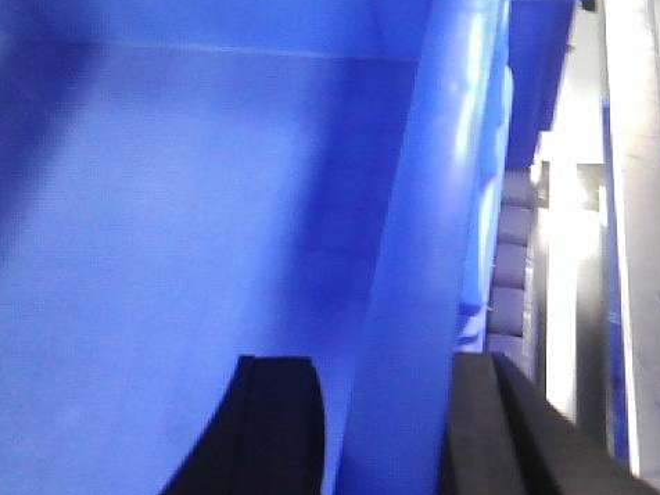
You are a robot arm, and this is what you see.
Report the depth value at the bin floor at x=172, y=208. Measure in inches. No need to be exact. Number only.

13

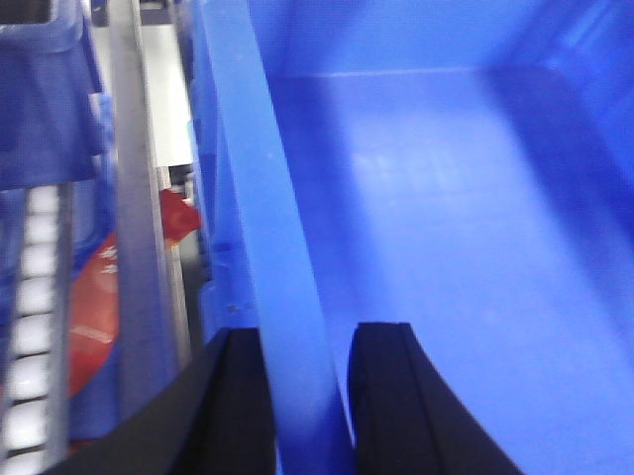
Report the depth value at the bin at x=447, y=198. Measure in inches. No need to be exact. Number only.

13

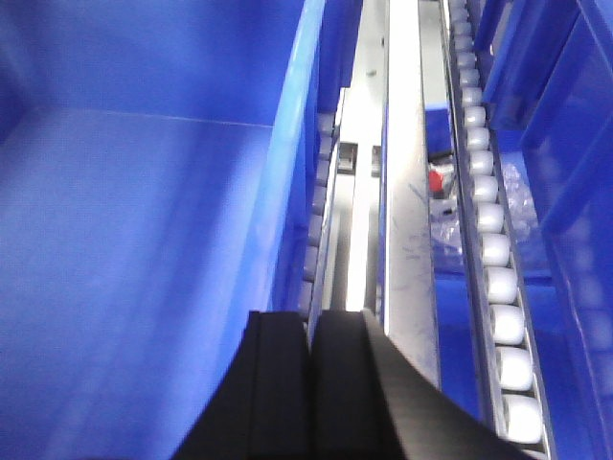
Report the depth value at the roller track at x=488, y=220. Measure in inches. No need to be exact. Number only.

17

